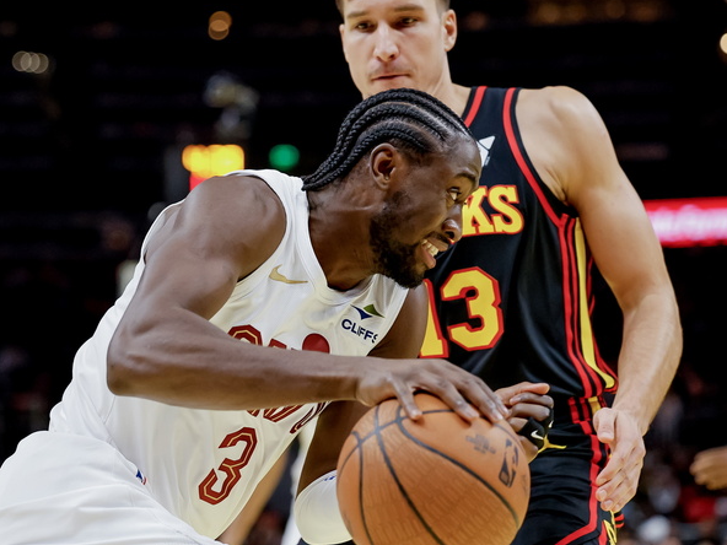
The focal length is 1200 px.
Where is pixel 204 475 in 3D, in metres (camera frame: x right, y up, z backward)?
(-0.37, -0.48, -2.82)

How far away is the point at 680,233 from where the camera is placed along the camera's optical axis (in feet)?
57.5

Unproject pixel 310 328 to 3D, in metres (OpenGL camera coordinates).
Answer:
(-0.13, -0.14, -2.90)

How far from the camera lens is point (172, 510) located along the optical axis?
109 inches

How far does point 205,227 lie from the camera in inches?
100

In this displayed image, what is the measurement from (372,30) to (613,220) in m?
0.98

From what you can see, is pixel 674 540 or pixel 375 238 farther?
pixel 674 540

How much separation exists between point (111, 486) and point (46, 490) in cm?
13

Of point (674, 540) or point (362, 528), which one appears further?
point (674, 540)

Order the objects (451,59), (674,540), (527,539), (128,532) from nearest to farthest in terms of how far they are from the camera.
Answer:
1. (128,532)
2. (527,539)
3. (674,540)
4. (451,59)

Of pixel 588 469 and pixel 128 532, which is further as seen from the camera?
pixel 588 469

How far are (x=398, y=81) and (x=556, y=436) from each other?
47.5 inches

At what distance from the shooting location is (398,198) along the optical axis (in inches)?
109

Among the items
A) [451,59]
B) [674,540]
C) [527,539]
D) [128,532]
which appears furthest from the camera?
[451,59]

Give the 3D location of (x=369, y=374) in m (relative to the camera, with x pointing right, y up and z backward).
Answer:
(0.01, -0.20, -2.36)

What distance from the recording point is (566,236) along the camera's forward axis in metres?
3.67

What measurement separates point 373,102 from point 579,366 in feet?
3.67

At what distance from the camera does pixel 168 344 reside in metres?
2.35

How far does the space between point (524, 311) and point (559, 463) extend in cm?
47

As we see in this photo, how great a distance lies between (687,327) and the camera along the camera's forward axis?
1981 cm

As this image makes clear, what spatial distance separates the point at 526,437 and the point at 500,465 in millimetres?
362

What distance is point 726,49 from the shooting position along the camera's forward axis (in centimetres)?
1972

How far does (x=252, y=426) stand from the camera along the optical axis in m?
2.85
